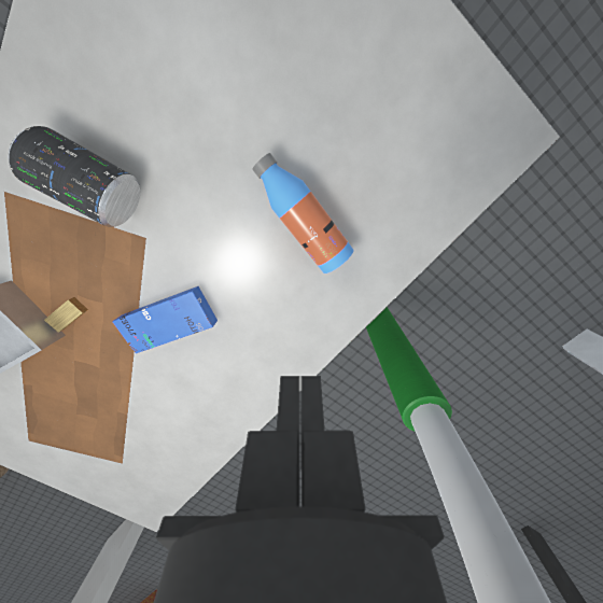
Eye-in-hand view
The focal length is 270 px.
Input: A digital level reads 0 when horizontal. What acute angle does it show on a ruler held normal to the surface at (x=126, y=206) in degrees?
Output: Approx. 0 deg
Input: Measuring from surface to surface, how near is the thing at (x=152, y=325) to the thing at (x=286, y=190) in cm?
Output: Approx. 17.3 cm
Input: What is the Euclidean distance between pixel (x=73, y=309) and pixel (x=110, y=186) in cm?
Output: Approx. 24.4 cm
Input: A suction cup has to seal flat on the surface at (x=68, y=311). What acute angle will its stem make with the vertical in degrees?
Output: Approx. 0 deg
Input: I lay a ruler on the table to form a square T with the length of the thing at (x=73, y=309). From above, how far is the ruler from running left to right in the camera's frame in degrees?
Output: Approx. 52 deg
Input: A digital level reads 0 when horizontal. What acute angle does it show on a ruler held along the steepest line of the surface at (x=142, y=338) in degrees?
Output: Approx. 0 deg
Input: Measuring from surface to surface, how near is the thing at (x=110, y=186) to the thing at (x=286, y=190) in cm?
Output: Approx. 15.3 cm
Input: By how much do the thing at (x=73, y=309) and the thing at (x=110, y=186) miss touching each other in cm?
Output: Approx. 16.5 cm
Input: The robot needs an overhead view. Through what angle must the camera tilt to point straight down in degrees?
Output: Approx. 23 deg
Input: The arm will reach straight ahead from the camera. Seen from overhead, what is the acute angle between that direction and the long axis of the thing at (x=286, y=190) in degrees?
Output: Approx. 43 deg
